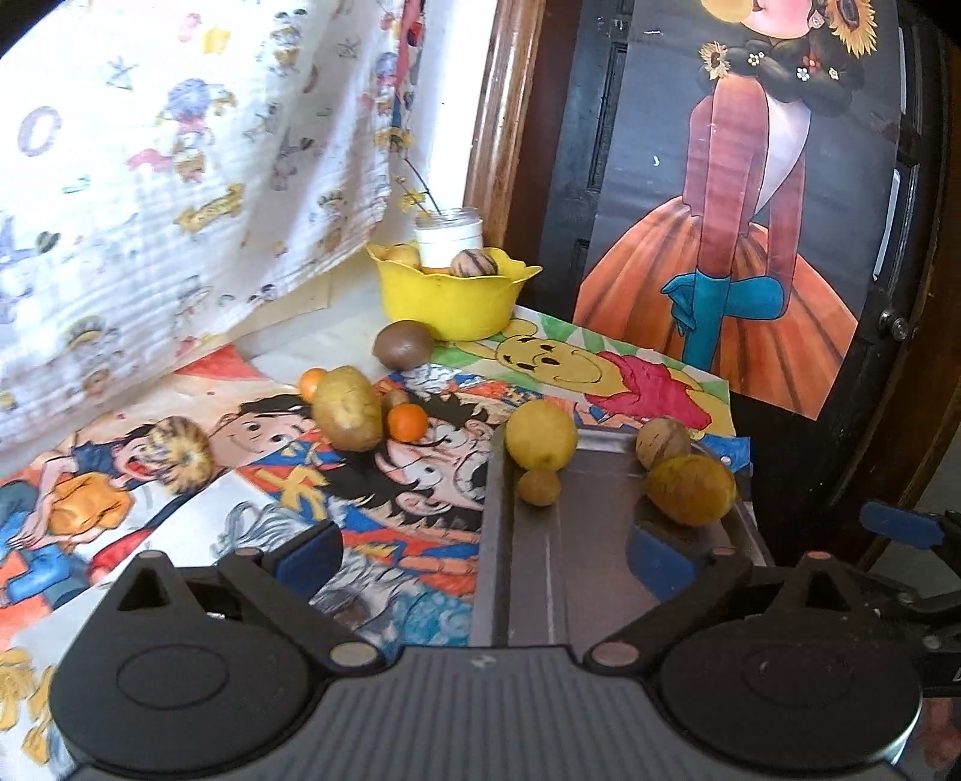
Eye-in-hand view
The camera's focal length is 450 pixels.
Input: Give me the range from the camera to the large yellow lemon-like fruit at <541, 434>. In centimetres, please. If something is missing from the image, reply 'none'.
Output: 32.5 centimetres
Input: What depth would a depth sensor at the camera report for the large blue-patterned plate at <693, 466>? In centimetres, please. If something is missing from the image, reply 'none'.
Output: none
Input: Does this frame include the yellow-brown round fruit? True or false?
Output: true
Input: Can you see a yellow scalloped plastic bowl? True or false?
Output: true
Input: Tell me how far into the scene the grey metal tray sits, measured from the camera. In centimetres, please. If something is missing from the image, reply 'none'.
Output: 28.6 centimetres
